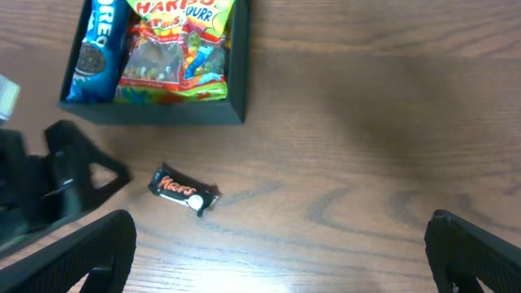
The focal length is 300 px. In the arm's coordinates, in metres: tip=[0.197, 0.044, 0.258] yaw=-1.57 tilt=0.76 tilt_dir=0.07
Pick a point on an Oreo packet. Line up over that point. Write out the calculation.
Oreo packet: pixel (96, 78)
Spot straight below the gripper: (295, 230)
Error right in the image ≈ -0.217 m
Error up in the image ≈ 0.158 m
Image right, in the arm's axes = (cos(yaw), sin(yaw)) = (cos(-1.57), sin(-1.57)) = (0.001, -1.000)
Image up, in the arm's axes = (-sin(yaw), cos(yaw)) = (1.000, 0.001)
Move = error right * image right + error up * image up = -0.217 * (0.001, -1.000) + 0.158 * (1.000, 0.001) = (0.158, 0.217) m
Goal = tip + move = (0.197, 0.044) + (0.158, 0.217) = (0.355, 0.261) m
Distance to move = sqrt(0.158^2 + 0.217^2) = 0.268 m
Lined up before the move (within 0.02 m)? 0.268 >= 0.02, so no
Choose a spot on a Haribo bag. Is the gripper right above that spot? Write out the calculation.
Haribo bag: pixel (182, 3)
Spot straight below the gripper: (295, 230)
Error right in the image ≈ -0.127 m
Error up in the image ≈ 0.252 m
Image right, in the arm's axes = (cos(yaw), sin(yaw)) = (cos(-1.57), sin(-1.57)) = (0.001, -1.000)
Image up, in the arm's axes = (-sin(yaw), cos(yaw)) = (1.000, 0.001)
Move = error right * image right + error up * image up = -0.127 * (0.001, -1.000) + 0.252 * (1.000, 0.001) = (0.252, 0.127) m
Goal = tip + move = (0.197, 0.044) + (0.252, 0.127) = (0.449, 0.171) m
Distance to move = sqrt(0.252^2 + 0.127^2) = 0.282 m
Lined up (within 0.02 m)? 0.282 >= 0.02, so no
